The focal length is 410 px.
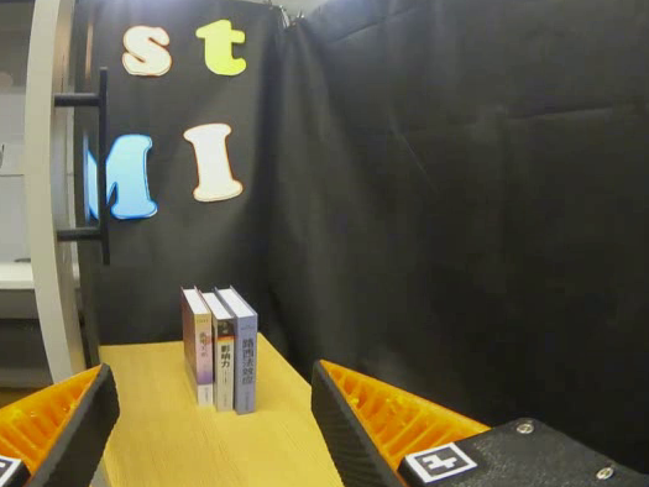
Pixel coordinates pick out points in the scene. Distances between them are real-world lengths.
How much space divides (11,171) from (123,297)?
0.633 meters

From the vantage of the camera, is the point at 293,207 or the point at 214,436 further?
the point at 293,207

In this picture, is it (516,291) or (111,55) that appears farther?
(111,55)

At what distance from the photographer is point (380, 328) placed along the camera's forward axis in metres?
1.096

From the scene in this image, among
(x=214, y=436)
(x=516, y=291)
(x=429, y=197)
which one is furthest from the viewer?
(x=429, y=197)

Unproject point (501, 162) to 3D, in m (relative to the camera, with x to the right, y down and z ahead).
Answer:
(0.400, -0.179, 0.798)

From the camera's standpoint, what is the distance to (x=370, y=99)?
1086 millimetres

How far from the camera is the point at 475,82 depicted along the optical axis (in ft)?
2.651

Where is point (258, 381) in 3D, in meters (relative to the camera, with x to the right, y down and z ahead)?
(-0.129, 0.361, 0.855)

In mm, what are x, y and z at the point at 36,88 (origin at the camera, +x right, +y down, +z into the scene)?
(-148, -92, 153)

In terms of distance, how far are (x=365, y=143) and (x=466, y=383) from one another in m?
0.792

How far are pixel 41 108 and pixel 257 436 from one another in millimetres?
703

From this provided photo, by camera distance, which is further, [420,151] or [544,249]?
[420,151]

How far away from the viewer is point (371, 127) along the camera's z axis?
3.605ft

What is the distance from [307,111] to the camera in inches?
51.53

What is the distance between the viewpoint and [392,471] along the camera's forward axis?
86 millimetres

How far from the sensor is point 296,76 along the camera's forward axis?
4.383 feet

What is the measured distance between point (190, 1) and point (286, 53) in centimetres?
46.5

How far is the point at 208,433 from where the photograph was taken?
0.645 m

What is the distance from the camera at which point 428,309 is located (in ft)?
3.234

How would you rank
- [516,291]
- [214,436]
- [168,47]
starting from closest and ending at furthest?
1. [214,436]
2. [516,291]
3. [168,47]

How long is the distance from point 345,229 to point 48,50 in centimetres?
106.8

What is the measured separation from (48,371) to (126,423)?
0.655 ft
